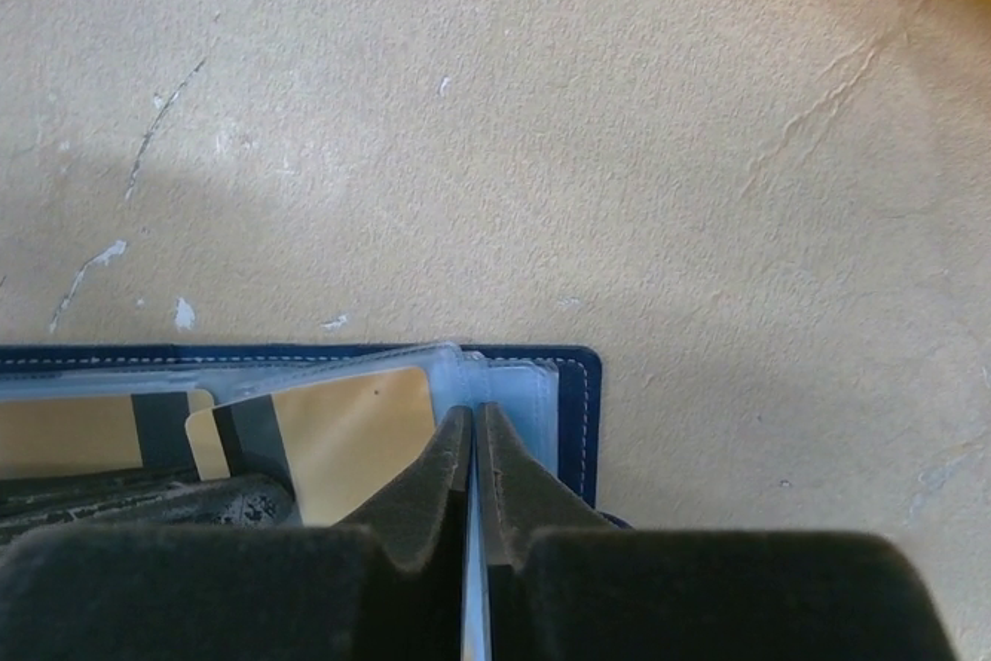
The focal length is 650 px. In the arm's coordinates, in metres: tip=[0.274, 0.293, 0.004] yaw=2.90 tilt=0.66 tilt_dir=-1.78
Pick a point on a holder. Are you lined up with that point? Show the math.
Holder: pixel (572, 392)
Spot straight below the gripper: (474, 405)
Offset right in the image ≈ 0.024 m
Offset up in the image ≈ 0.004 m
Image right, in the arm's axes = (cos(yaw), sin(yaw)) = (cos(2.90), sin(2.90)) = (-0.971, 0.239)
Image up, in the arm's axes = (-sin(yaw), cos(yaw)) = (-0.239, -0.971)
Move = offset right * image right + offset up * image up = 0.024 * (-0.971, 0.239) + 0.004 * (-0.239, -0.971) = (-0.024, 0.002) m
New position = tip + move = (0.274, 0.293) + (-0.024, 0.002) = (0.250, 0.295) m
Length of the move = sqrt((-0.024)^2 + 0.002^2) = 0.024 m
Lined up (within 0.02 m)? 0.024 >= 0.02, so no
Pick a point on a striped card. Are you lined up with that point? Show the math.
Striped card: pixel (335, 431)
Spot straight below the gripper: (474, 405)
Offset right in the image ≈ -0.032 m
Offset up in the image ≈ -0.004 m
Image right, in the arm's axes = (cos(yaw), sin(yaw)) = (cos(2.90), sin(2.90)) = (-0.971, 0.239)
Image up, in the arm's axes = (-sin(yaw), cos(yaw)) = (-0.239, -0.971)
Move = offset right * image right + offset up * image up = -0.032 * (-0.971, 0.239) + (-0.004) * (-0.239, -0.971) = (0.032, -0.004) m
New position = tip + move = (0.274, 0.293) + (0.032, -0.004) = (0.306, 0.289) m
Length of the move = sqrt(0.032^2 + (-0.004)^2) = 0.032 m
Lined up (within 0.02 m)? 0.032 >= 0.02, so no
